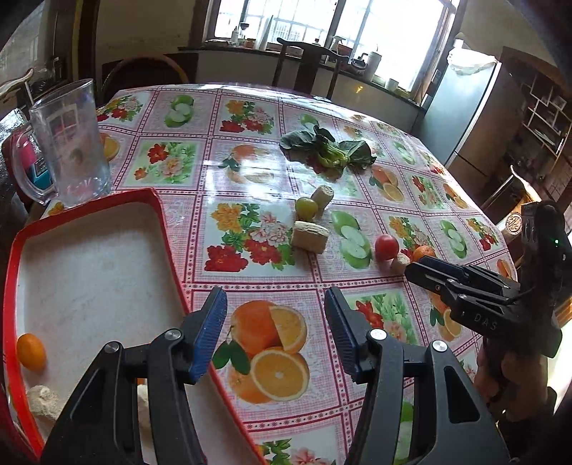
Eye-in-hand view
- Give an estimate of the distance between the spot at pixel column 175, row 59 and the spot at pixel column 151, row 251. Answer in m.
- Just about 1.580 m.
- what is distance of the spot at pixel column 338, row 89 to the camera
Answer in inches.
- Approximately 49.7 in.
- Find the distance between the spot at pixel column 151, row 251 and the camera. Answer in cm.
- I'd estimate 18.8 cm.
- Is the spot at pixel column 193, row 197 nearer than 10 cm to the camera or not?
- No.
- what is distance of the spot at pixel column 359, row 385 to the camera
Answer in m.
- About 0.151 m.
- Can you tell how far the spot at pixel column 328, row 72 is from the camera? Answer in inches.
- 44.8 in from the camera.
